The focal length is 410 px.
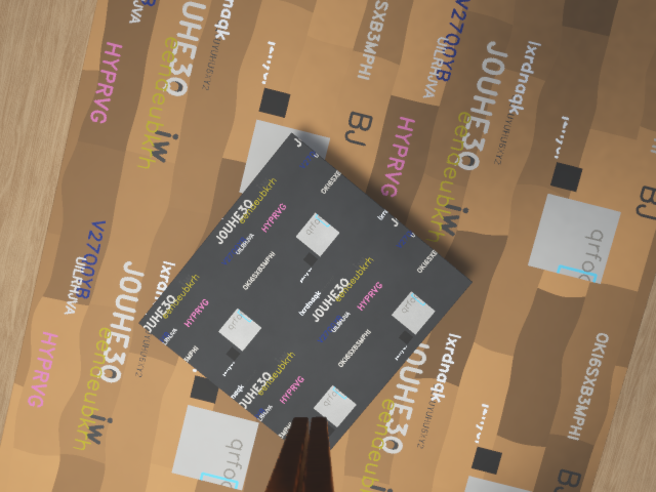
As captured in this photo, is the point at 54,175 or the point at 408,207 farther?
the point at 54,175

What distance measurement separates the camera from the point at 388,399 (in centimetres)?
42.4

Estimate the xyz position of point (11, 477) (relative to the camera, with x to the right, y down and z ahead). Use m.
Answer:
(-0.332, 0.243, 0.432)

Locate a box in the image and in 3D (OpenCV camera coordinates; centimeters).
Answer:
(304, 296), at (-2.2, 4.8, 38.7)

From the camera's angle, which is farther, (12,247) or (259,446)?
(12,247)

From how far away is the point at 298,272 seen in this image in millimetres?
386

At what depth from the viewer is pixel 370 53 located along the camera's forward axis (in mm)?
407

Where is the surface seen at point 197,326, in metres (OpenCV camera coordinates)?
(-0.124, 0.076, 0.390)

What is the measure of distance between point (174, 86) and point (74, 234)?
0.181m

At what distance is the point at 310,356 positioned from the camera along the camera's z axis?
1.279ft

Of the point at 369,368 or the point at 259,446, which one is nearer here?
the point at 369,368

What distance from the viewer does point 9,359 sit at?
3.419 feet

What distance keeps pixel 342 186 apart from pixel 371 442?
0.265 metres

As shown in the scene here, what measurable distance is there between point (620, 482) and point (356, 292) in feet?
3.666

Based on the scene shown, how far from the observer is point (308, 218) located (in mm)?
384

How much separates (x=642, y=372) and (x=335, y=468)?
38.78 inches

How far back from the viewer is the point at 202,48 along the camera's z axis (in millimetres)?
408

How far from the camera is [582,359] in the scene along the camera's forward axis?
1.378ft
